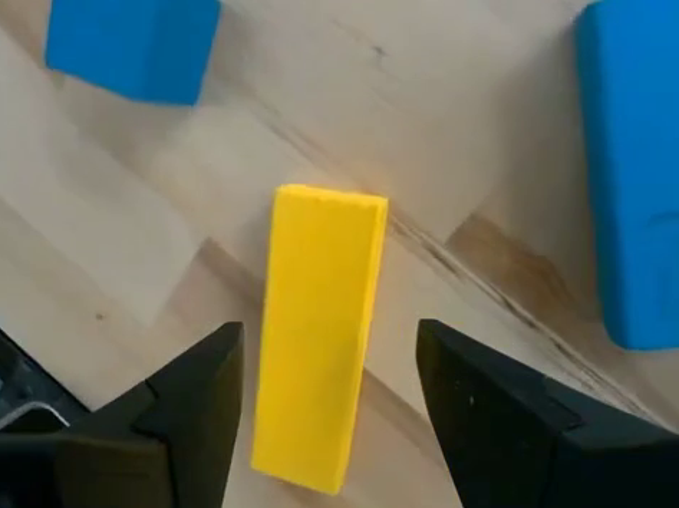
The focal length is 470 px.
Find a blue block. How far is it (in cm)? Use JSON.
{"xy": [131, 45], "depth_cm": 11.7}
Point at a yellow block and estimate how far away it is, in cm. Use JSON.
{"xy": [329, 223], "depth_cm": 11.7}
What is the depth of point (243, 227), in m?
0.145
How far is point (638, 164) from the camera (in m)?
0.095
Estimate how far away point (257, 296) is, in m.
0.149
